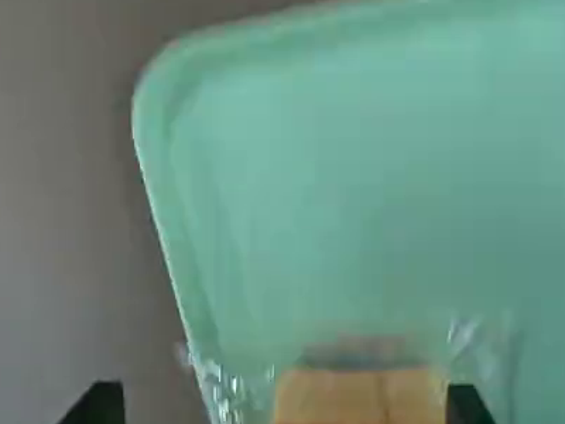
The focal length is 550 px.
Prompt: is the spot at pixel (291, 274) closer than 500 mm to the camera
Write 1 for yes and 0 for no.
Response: 1

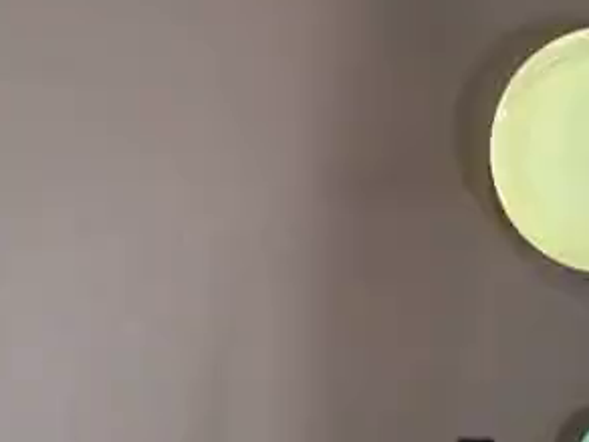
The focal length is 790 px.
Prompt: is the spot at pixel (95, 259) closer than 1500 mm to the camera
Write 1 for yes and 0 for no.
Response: 1

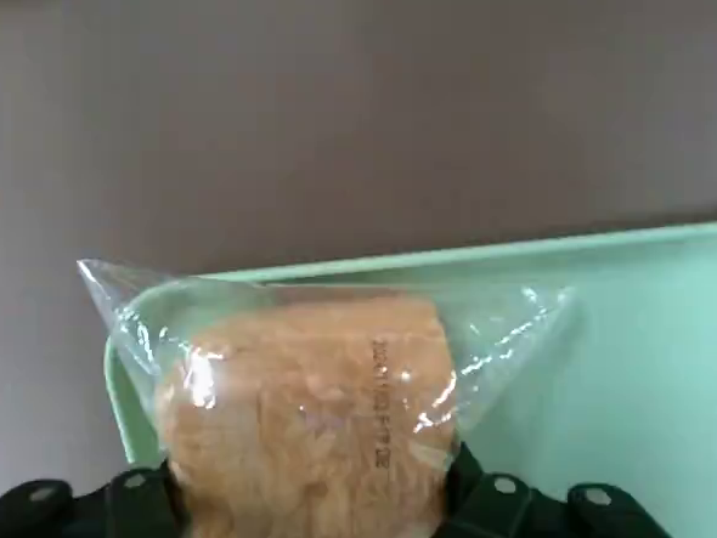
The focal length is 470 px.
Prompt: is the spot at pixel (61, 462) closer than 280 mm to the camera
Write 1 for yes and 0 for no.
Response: 1

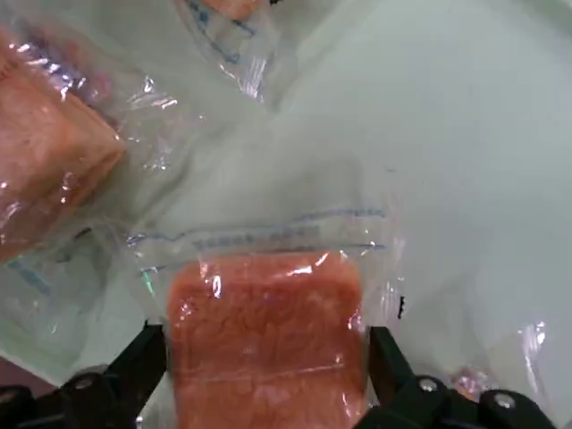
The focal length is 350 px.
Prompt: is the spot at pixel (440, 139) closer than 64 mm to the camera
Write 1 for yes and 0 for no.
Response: 0

